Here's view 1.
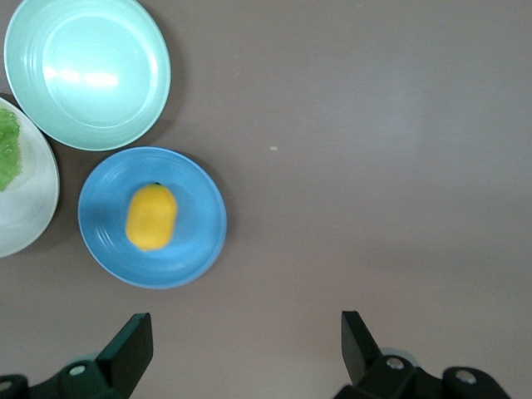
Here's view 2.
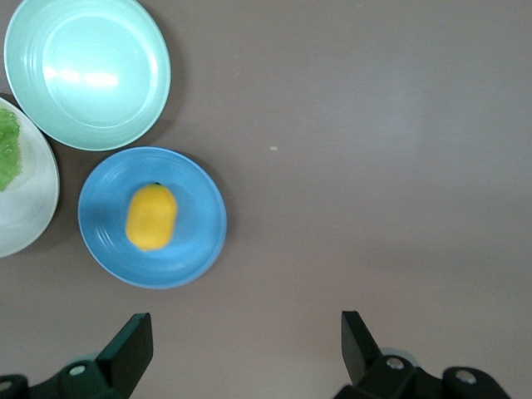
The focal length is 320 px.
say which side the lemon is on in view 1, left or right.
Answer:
left
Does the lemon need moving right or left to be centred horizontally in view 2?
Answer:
right
